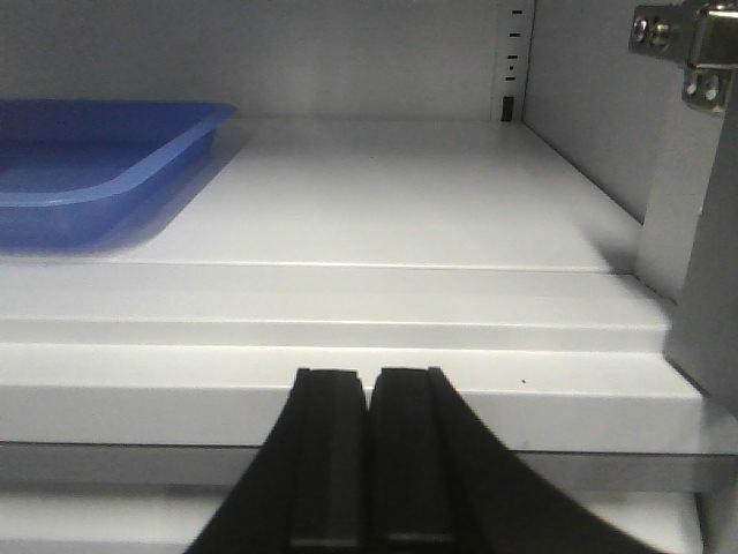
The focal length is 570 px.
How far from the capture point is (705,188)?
0.188 metres

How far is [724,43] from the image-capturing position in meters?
0.168

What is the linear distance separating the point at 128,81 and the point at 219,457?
490 mm

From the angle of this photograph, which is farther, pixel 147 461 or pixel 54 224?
pixel 54 224

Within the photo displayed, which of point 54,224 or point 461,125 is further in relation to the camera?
point 461,125

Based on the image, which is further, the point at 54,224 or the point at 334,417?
the point at 54,224

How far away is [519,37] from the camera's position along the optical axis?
1.787ft

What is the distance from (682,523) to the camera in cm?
21.7

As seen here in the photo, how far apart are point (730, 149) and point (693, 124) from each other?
30mm

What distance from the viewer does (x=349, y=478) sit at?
80 mm

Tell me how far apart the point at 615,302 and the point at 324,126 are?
0.376m

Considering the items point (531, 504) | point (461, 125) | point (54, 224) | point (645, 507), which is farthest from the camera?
point (461, 125)

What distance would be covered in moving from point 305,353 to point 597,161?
0.253 m

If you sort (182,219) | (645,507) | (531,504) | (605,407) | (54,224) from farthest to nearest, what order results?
(182,219) → (54,224) → (645,507) → (605,407) → (531,504)

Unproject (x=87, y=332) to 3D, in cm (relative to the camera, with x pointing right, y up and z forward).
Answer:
(-10.0, -2.7, 20.6)

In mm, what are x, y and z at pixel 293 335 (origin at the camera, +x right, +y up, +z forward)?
(-26, -27, 204)

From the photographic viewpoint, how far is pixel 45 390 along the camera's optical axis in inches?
7.36

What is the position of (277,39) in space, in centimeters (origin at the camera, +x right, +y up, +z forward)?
(-8.6, 21.3, 55.6)

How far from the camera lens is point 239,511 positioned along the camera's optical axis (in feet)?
0.236

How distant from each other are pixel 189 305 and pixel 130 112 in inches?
11.99

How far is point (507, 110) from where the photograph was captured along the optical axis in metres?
0.567

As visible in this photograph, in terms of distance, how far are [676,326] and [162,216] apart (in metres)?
0.244

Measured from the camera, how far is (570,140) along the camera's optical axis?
0.417 m
